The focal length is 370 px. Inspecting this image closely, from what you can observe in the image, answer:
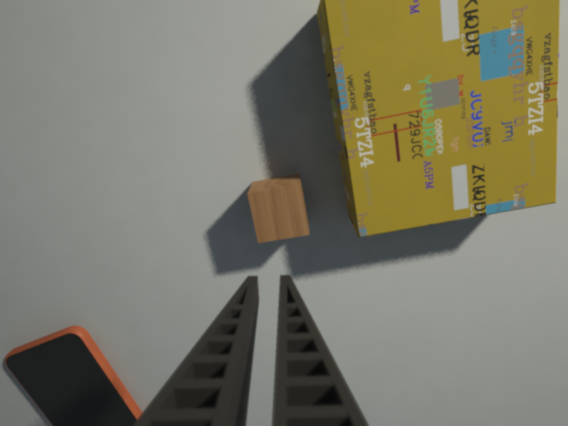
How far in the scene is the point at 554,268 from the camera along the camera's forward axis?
9.76 inches

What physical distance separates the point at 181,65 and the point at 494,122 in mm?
172

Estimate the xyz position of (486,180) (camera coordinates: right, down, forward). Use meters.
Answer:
(0.105, -0.017, 0.192)

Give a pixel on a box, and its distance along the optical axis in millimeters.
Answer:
[442, 107], 182 millimeters

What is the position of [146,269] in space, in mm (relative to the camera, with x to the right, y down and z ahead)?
(-95, 39, 255)

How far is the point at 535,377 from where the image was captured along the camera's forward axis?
27.4 centimetres

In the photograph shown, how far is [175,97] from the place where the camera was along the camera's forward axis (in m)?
0.22

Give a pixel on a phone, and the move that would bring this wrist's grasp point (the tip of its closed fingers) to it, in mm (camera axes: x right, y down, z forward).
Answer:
[72, 380], offset (-152, 99, 144)

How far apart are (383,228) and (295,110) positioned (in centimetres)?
8.7

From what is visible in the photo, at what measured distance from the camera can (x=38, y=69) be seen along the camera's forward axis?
0.22 m

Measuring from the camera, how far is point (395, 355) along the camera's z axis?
271 millimetres

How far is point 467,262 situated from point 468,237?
1.8cm

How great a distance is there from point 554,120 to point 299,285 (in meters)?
0.17

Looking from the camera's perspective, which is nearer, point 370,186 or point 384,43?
point 384,43

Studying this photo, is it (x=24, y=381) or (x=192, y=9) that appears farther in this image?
(x=24, y=381)

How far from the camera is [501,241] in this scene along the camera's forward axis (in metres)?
0.24

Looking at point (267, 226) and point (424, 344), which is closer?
point (267, 226)

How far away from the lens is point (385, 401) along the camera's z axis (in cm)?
28.4

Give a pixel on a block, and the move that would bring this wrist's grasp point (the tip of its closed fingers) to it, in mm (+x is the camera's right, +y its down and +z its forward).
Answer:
[278,208], offset (2, -29, 78)

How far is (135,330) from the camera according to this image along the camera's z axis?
0.884ft
